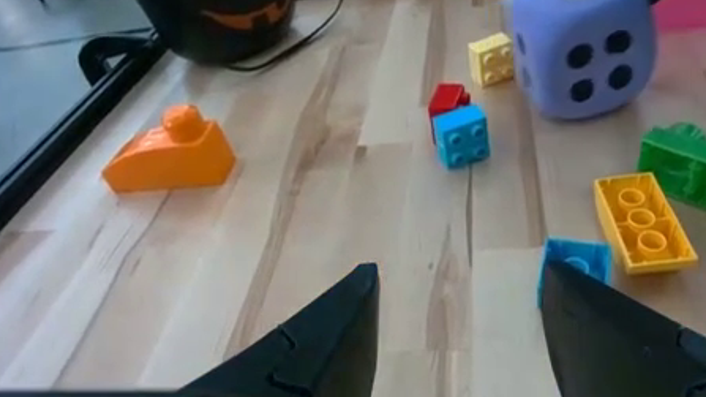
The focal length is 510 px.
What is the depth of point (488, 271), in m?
0.279
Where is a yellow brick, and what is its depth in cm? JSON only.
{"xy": [638, 220], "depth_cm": 26.4}
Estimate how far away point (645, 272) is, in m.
0.260
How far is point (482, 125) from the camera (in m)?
0.335
